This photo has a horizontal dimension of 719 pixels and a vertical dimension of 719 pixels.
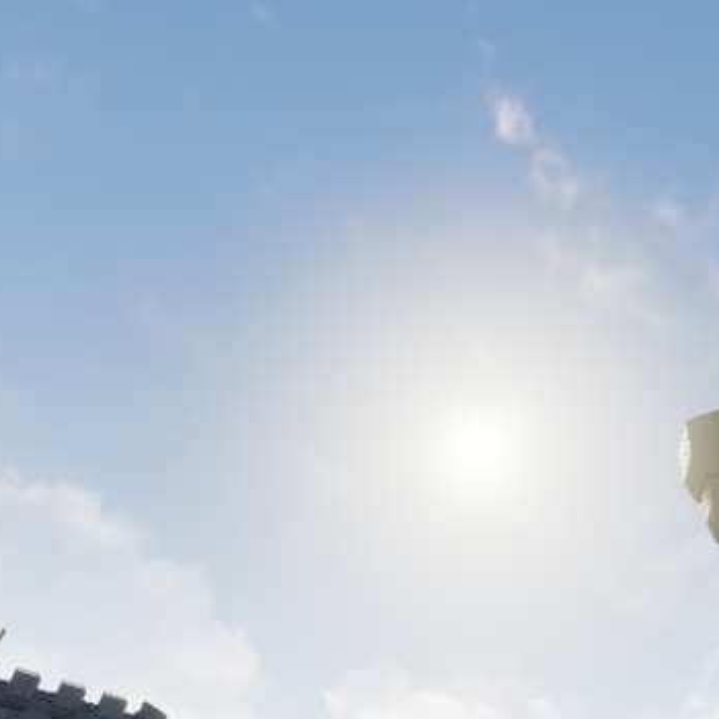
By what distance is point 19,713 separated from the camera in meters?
40.0

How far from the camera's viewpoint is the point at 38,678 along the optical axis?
40.9 metres

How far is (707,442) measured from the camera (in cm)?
1549

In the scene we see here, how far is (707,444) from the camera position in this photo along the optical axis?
15443 mm

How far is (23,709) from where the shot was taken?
39919 millimetres
